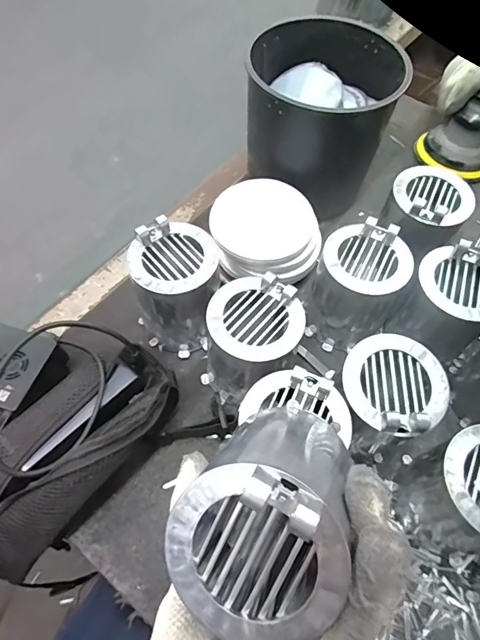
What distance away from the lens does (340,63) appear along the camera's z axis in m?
0.543

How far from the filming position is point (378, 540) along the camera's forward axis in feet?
0.621

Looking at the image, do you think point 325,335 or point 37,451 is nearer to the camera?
point 37,451

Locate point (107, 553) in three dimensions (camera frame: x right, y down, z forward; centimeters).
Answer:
(-11.8, 20.8, 38.2)

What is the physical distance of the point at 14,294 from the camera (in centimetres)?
52.8

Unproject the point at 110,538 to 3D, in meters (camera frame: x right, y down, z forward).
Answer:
(-0.117, 0.198, 0.388)

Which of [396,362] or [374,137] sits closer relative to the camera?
[396,362]

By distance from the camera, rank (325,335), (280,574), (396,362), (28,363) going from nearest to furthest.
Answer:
(280,574)
(396,362)
(28,363)
(325,335)

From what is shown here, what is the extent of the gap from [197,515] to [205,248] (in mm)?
267

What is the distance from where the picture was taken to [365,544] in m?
0.192

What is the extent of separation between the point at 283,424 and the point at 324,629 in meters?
0.124

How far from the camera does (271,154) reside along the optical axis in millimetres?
517

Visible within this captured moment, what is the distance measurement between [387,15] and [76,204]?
797 millimetres

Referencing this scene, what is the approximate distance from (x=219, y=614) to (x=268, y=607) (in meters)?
0.025

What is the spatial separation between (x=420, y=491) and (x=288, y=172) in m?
0.382

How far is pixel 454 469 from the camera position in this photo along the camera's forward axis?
0.329m

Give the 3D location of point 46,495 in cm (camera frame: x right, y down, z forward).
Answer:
(-15.5, 14.1, 34.4)

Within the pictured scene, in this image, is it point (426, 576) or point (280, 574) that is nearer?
point (280, 574)

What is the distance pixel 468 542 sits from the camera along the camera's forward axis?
377 millimetres

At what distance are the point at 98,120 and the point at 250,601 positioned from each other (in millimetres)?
734

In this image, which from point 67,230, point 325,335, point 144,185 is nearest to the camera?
point 325,335

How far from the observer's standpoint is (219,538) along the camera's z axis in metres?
0.206

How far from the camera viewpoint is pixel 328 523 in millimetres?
196
